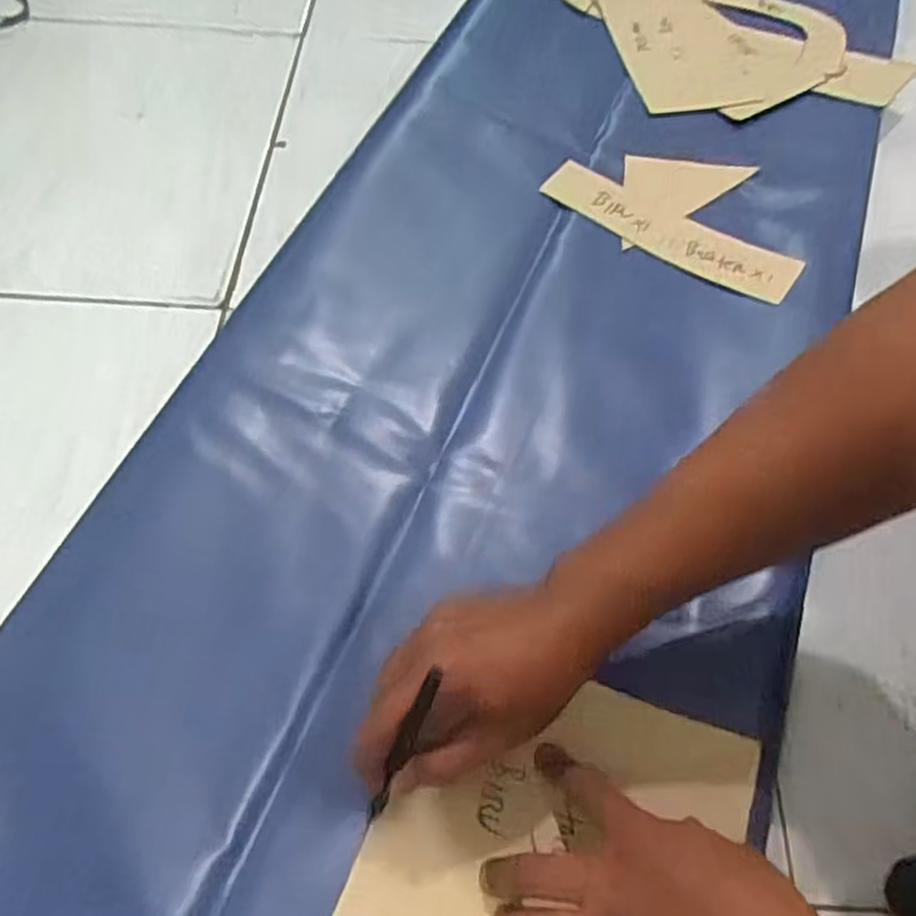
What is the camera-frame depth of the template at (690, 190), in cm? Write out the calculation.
Edge pixels: (624, 158), (757, 170)
Real span across the view: about 12.6 cm
Apparent span = sqrt((757 - 624)^2 + (170 - 158)^2) = 134 px
Focal length: about 700 px
Depth = focal length * real span / apparent span = 700 * 12.6 / 134 = 65.8 cm
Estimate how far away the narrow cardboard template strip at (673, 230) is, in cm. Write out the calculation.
Edge pixels: (562, 163), (802, 273)
Real span across the view: about 23.4 cm
Apparent span = sqrt((802 - 562)^2 + (273 - 163)^2) = 264 px
Depth = focal length * real span / apparent span = 700 * 23.4 / 264 = 62.0 cm
